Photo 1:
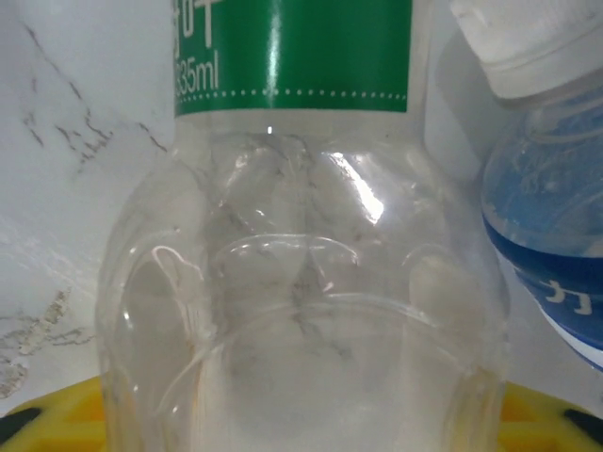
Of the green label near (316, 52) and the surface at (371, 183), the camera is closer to the green label near (316, 52).
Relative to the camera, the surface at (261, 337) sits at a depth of 10.3 cm.
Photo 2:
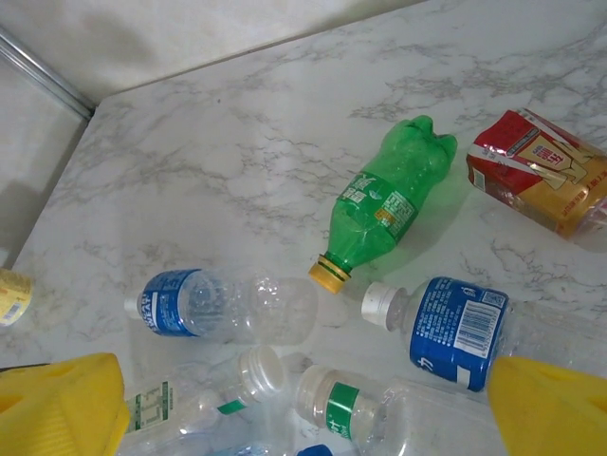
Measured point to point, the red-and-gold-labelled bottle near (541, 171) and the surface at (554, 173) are 0.8 cm apart.
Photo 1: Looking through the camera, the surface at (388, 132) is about 9.6 cm away.
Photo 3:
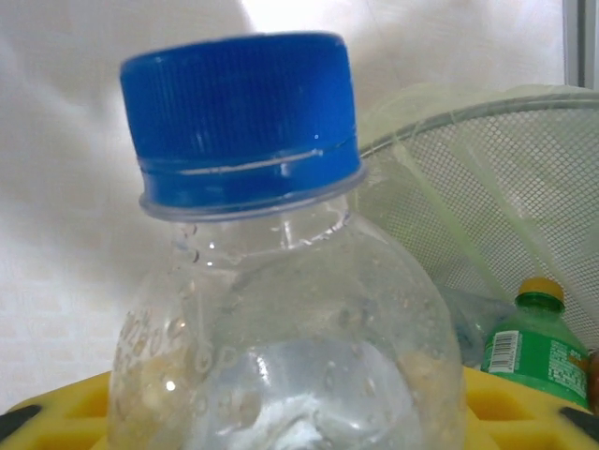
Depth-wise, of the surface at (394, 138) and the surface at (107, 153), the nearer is the surface at (394, 138).
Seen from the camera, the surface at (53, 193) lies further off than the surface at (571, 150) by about 10.7 cm.
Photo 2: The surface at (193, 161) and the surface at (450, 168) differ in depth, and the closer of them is the surface at (450, 168).
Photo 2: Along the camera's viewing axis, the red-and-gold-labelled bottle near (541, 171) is 24.4 cm out.
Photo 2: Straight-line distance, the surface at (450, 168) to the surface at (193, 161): 33.6 cm.
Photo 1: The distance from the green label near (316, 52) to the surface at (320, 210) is 3.8 cm.
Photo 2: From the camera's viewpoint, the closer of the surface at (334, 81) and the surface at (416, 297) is the surface at (416, 297).
